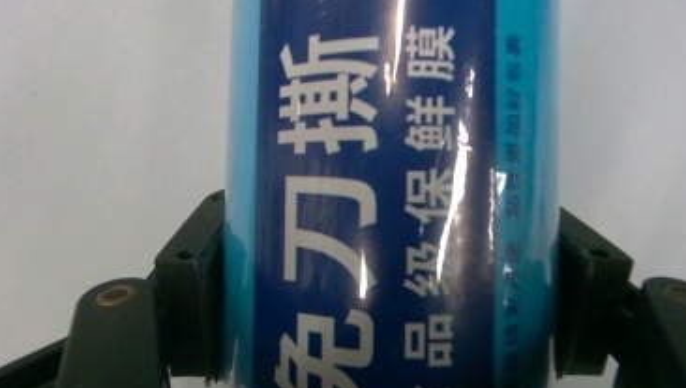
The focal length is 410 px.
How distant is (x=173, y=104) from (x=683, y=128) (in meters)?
0.18

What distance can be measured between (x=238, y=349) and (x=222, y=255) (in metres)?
0.02

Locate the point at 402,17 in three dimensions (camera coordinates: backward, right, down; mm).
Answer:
(-53, 8, -23)

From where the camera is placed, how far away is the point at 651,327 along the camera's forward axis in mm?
58

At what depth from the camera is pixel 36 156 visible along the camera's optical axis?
138 mm

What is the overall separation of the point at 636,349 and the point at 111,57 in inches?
6.41

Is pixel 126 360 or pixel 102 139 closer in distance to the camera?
pixel 126 360

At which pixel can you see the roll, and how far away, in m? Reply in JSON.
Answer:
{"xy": [383, 152], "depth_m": 0.053}

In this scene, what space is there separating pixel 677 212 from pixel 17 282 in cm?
23.2

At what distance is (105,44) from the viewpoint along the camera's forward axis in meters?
0.14

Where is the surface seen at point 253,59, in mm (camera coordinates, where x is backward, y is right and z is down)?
(-61, -14, -21)

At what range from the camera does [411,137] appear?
0.174ft

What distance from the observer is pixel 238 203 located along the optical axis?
0.07 m

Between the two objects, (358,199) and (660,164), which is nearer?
(358,199)

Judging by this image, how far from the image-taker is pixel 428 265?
5.4 centimetres

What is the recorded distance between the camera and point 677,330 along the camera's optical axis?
55 millimetres

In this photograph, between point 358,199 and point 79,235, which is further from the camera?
point 79,235

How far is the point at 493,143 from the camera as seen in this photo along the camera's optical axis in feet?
0.18
